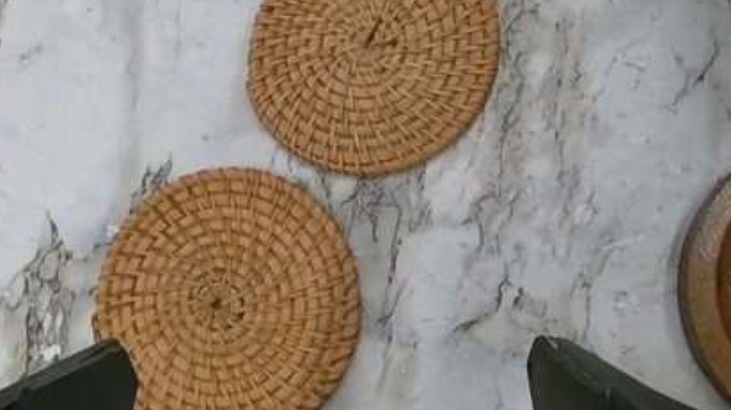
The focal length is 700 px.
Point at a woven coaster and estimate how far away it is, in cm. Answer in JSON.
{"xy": [375, 41], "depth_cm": 26.4}
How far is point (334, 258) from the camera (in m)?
0.259
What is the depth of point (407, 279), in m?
0.259
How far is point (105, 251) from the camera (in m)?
0.283
